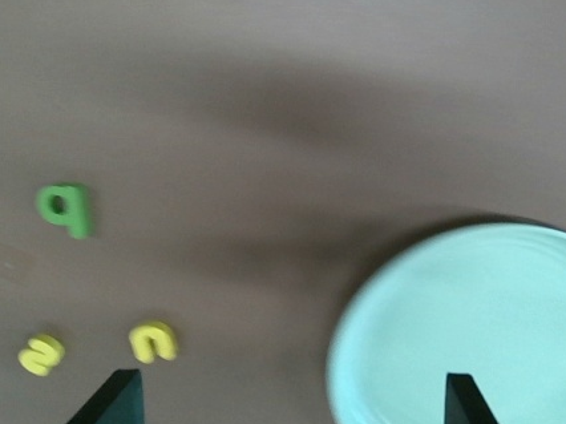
distance camera the mint-green plate at pixel (496, 356)
[cm] Tell me briefly.
=> It's about 31.8 centimetres away.
Point (565, 43) or point (98, 178): which one is nearer the camera? Tell me briefly.
=> Closer: point (565, 43)
Can you tell me which is farther away, point (136, 359) or point (452, 258)? Tell me briefly.
=> Probably point (136, 359).
Give me the depth of point (404, 118). [cm] Tell me briefly.
=> 28.2 centimetres from the camera.
Any idea how far the mint-green plate at pixel (496, 356) is from point (397, 269)? [cm] Tell me briefly.
=> Around 9.5 centimetres.
Guess how far point (397, 269) is from the lens. [cm] Tell me briefly.
=> Roughly 29.4 centimetres.
Please tell me the depth of point (169, 43) as seen from the camera. [cm] Tell me briefly.
=> 28.1 centimetres.
